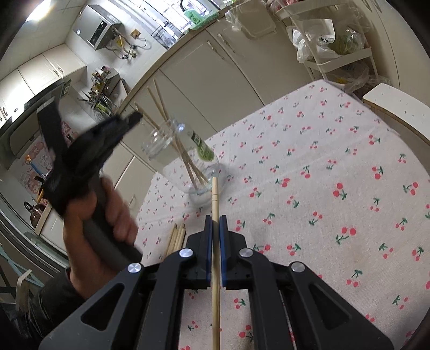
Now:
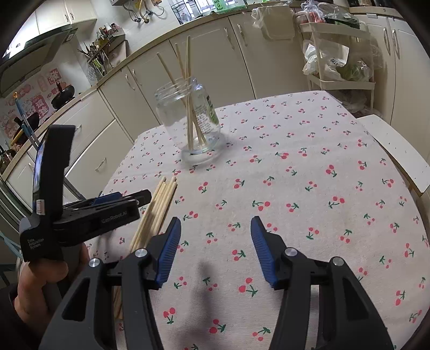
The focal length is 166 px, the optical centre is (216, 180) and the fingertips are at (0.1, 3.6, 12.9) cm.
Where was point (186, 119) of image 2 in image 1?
[182, 161]
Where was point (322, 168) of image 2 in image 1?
[328, 190]
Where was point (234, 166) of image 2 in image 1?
[235, 204]
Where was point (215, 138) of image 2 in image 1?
[216, 172]
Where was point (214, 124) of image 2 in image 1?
[207, 161]
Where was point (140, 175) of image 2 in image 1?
[156, 221]
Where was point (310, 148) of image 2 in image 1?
[314, 165]
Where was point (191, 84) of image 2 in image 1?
[173, 127]
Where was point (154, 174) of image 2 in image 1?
[167, 219]
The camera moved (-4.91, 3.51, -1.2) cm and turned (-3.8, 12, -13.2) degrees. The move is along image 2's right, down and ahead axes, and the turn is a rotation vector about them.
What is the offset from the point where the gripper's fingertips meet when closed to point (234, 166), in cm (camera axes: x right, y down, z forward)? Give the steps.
Same point in image 1: (235, 204)
Lens distortion: small
Without the rotation = (235, 204) rotated by (3.8, -12, 13.2) degrees = (196, 193)
Parallax in x = 196 - 234 = -38 px
Pixels from centre = 196 - 216 = -20 px
Depth = (focal length · move right - pixels from centre · move ahead) / parallax = (166 · (-4.91) - (-20) · (-1.2)) / (-38) = (-815.06 - 24) / (-38) = -839.06 / (-38) = 22.1 cm
Right of the camera = (x - centre x) · depth / focal length = (234 - 216) · 22.1 / 166 = 2.4 cm
Down from the camera = (y - centre y) · depth / focal length = (166 - 180) · 22.1 / 166 = -1.9 cm
From the fingertips = (right, down, depth) - fingertips = (2.4, -1.9, 22.1) - (0.1, 3.6, 12.9) = (2.3, -5.5, 9.2) cm
Between the fingers? no
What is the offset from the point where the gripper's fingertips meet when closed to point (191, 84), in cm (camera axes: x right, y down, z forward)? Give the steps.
Same point in image 1: (173, 127)
Lens distortion: noticeable, but triangulation still works here
Without the rotation = (173, 127) rotated by (3.8, -12, 13.2) degrees = (148, 97)
Parallax in x = 148 - 191 = -43 px
Pixels from centre = 148 - 216 = -68 px
Depth = (focal length · move right - pixels from centre · move ahead) / parallax = (166 · (-4.91) - (-68) · (-1.2)) / (-43) = (-815.06 - 81.6) / (-43) = -896.66 / (-43) = 20.9 cm
Right of the camera ≈ -3.6 cm
Down from the camera ≈ -13.8 cm
From the fingertips = (right, down, depth) - fingertips = (-3.6, -13.8, 20.9) - (0.1, 3.6, 12.9) = (-3.7, -17.4, 8.0) cm
Between the fingers? no
